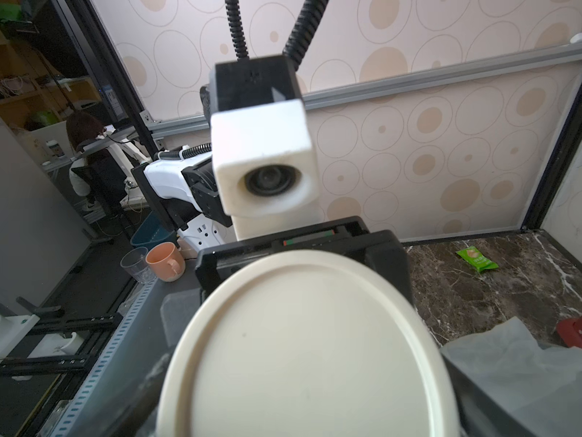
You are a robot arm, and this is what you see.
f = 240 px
Depth check: which is nearer the camera, the point at (212,113) or the point at (459,362)?
Answer: point at (212,113)
How far is the point at (212,113) away from the point at (459,362)? Measure in centimeters. Leave out the unit.
Answer: 29.2
Need the closer of the point at (268,134) and the point at (493,224) to the camera.
Answer: point at (268,134)
